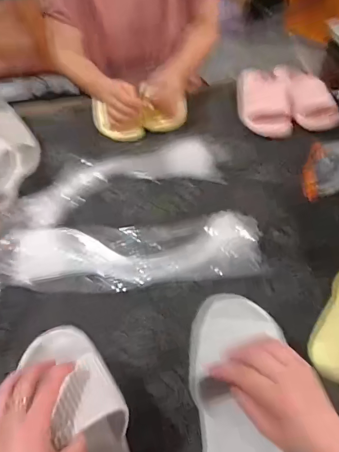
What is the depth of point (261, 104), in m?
0.886
